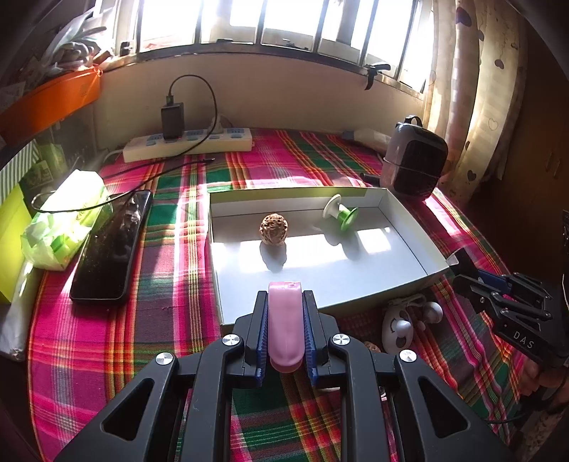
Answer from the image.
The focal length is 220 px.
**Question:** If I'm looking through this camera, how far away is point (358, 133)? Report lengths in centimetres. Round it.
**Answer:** The depth is 49 cm.

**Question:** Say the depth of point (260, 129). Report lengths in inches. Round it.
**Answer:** Looks like 19 in.

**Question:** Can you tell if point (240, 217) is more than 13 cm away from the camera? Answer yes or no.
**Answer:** Yes

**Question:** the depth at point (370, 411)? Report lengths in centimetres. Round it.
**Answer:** Close to 4 cm.

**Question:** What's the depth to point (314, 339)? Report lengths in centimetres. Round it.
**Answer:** Around 8 cm.

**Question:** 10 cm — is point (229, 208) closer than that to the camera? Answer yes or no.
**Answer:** No

